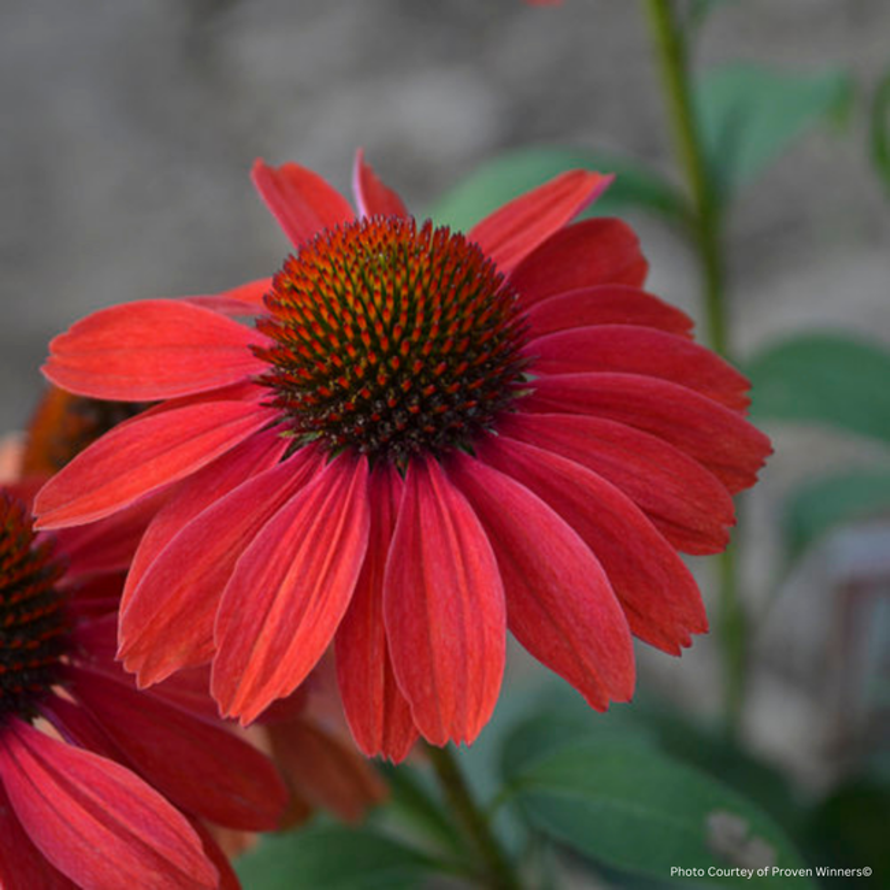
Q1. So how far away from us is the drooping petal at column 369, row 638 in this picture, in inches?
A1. The depth is 7.6 in.

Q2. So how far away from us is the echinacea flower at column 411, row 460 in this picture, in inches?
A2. The depth is 8.3 in.

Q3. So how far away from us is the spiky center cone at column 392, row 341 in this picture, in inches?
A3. The depth is 8.6 in.

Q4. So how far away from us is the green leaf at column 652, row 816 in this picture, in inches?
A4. The depth is 9.4 in.

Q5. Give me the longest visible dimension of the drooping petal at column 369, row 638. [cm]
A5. Approximately 3.3 cm.

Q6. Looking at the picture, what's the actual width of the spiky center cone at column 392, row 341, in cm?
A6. Approximately 3.0 cm.

